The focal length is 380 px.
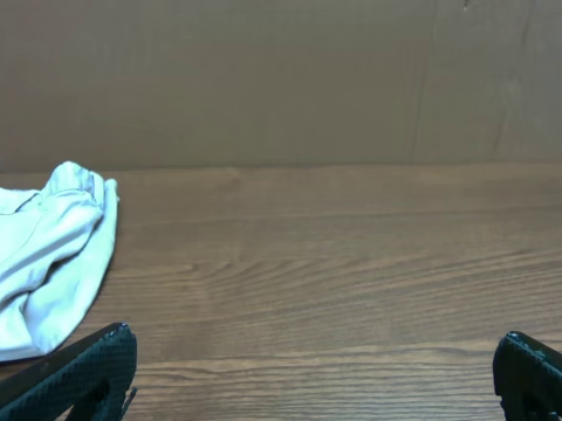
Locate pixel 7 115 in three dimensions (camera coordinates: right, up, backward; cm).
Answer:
(-39.8, 14.0, -59.5)

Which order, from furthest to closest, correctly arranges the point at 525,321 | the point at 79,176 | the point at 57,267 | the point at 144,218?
the point at 144,218 → the point at 79,176 → the point at 57,267 → the point at 525,321

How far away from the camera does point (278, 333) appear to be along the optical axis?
0.317m

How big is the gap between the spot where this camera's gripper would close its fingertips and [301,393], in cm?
19.8

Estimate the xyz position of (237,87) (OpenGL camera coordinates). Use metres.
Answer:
(-0.063, 0.180, -0.564)

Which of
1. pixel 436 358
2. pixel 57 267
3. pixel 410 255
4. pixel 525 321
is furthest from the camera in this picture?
pixel 410 255

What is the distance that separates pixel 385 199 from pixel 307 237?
0.143m

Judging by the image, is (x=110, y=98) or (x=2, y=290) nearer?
(x=2, y=290)

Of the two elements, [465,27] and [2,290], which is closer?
[2,290]

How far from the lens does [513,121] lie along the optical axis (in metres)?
0.583

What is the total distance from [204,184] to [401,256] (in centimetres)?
31.2

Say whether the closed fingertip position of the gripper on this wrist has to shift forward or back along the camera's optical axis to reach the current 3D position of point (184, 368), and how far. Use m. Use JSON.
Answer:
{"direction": "forward", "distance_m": 0.198}

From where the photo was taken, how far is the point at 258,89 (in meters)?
0.564

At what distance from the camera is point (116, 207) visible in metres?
0.476

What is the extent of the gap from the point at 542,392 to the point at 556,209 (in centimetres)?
51.4

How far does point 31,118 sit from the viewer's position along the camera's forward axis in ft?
1.954

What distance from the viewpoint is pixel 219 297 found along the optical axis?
1.180 feet

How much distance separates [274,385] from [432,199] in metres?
0.347

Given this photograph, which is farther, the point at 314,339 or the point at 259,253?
the point at 259,253

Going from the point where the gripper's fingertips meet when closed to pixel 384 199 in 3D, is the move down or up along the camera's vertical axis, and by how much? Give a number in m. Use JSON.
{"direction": "up", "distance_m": 0.049}

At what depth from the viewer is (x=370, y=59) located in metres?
0.539

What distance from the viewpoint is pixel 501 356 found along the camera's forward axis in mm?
88

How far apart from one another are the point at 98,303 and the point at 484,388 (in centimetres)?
33.0

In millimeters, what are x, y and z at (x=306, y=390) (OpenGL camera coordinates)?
(18, -128, -270)

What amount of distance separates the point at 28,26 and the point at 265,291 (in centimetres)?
47.8

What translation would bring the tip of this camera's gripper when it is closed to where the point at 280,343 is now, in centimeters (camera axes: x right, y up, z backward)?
(-0.8, -7.3, -21.3)

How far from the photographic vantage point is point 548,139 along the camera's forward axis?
59.8cm
